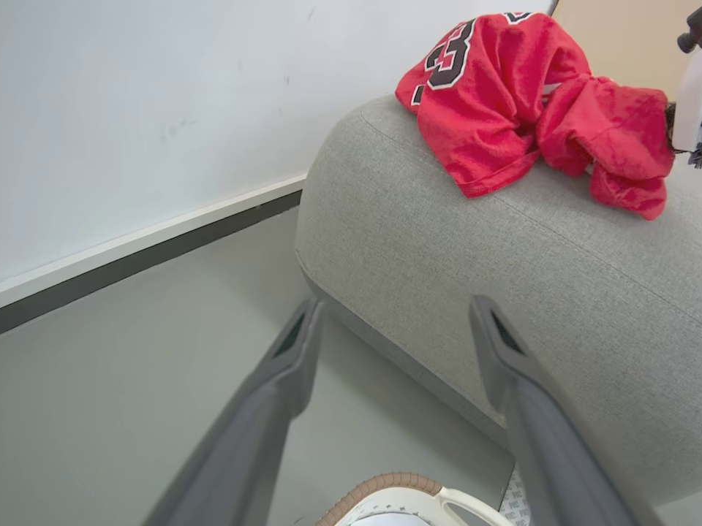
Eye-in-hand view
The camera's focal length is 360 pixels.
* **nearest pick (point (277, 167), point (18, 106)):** point (18, 106)
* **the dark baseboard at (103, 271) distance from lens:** 51.8 centimeters
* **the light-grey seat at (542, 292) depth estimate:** 30.4 centimeters
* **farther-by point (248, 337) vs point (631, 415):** 24.6 centimeters
